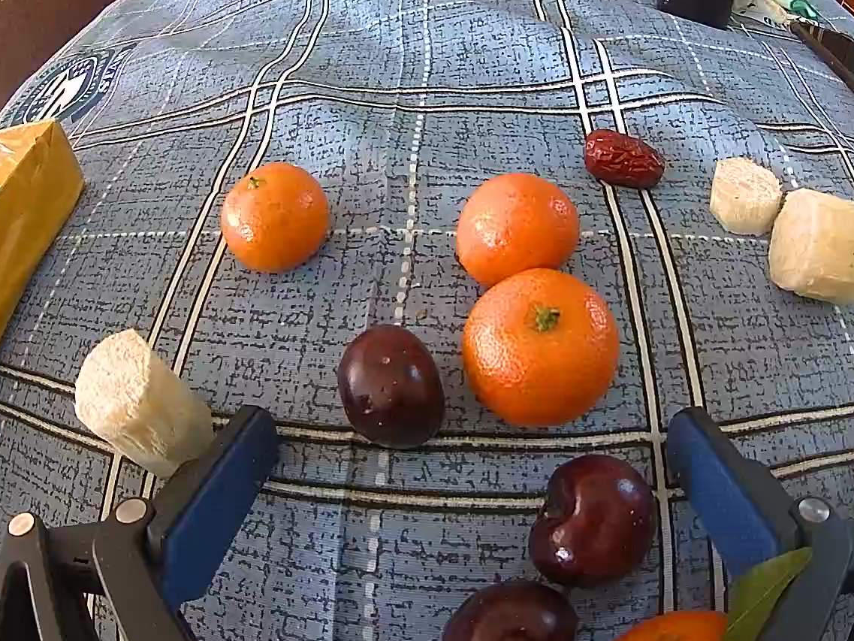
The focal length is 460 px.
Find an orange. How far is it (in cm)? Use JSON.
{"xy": [540, 337], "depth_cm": 9.6}
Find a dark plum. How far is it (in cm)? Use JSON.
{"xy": [594, 527], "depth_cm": 7.8}
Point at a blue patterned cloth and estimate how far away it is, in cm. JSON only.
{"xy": [469, 62], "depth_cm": 20.8}
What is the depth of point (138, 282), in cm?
13.7
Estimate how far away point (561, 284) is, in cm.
10.4
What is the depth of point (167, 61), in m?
0.225
